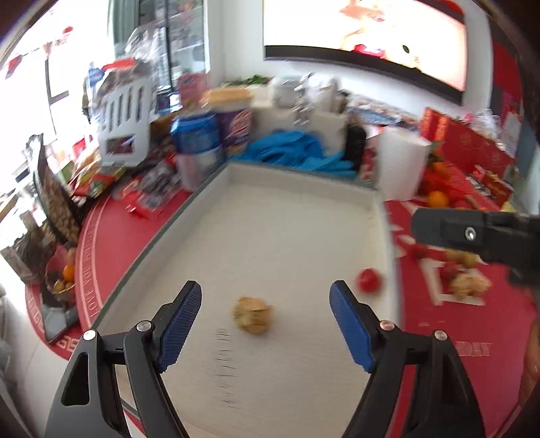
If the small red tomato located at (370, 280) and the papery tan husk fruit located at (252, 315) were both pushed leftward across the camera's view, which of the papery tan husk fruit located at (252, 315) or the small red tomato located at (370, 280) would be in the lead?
the papery tan husk fruit

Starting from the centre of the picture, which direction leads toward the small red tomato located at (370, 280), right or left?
right

